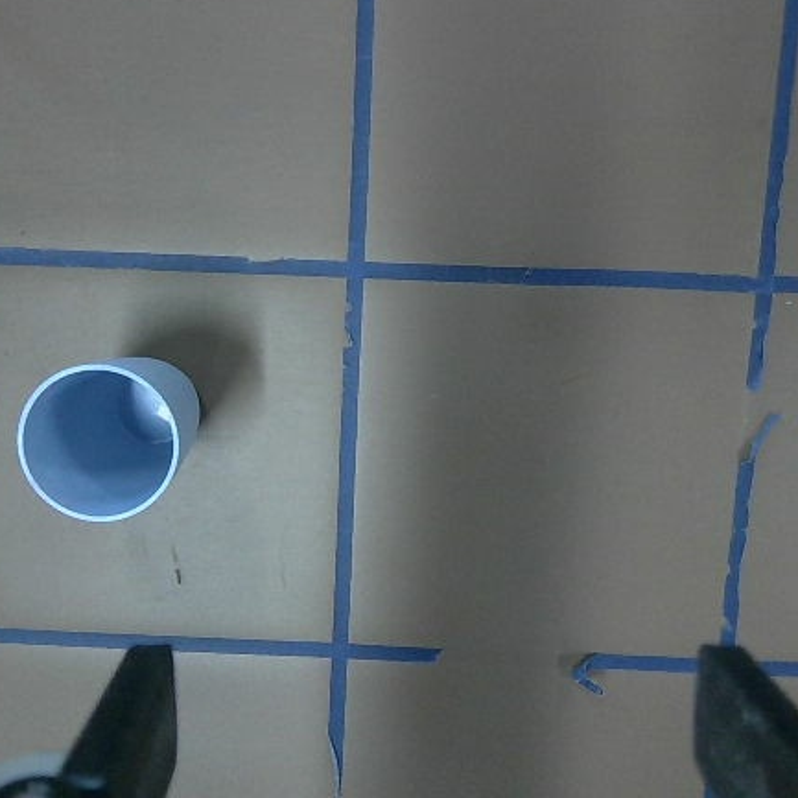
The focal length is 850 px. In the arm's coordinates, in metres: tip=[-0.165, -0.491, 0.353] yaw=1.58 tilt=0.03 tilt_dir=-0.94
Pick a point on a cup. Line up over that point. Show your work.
Cup: at (105, 428)
Spot straight below the gripper: (397, 380)
Gap right in the picture ≈ -0.176 m
Gap up in the picture ≈ -0.026 m
Picture right, in the arm's axes = (cos(yaw), sin(yaw)) = (cos(1.58), sin(1.58)) = (-0.009, 1.000)
Picture up, in the arm's axes = (-sin(yaw), cos(yaw)) = (-1.000, -0.009)
Move = gap right * picture right + gap up * picture up = -0.176 * (-0.009, 1.000) + (-0.026) * (-1.000, -0.009) = (0.028, -0.176) m
New position = tip + move = (-0.165, -0.491) + (0.028, -0.176) = (-0.137, -0.667) m
Distance to move = sqrt(0.028^2 + (-0.176)^2) = 0.178 m
Lined up before moving (within 0.02 m)? 0.178 >= 0.02, so no
